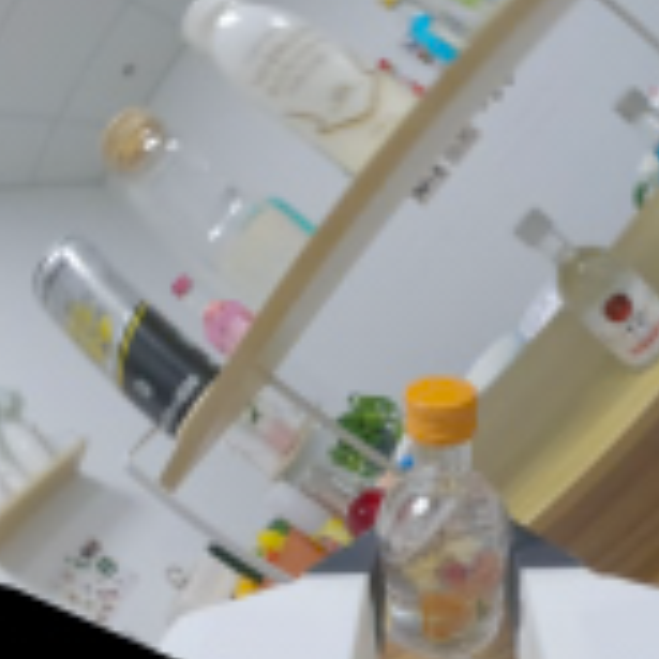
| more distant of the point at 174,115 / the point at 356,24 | The point at 174,115 |
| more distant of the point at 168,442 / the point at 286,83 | The point at 168,442 |
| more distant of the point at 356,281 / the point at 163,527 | The point at 356,281 |
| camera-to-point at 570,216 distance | 1.8m |
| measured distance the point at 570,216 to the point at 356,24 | 1.3m |
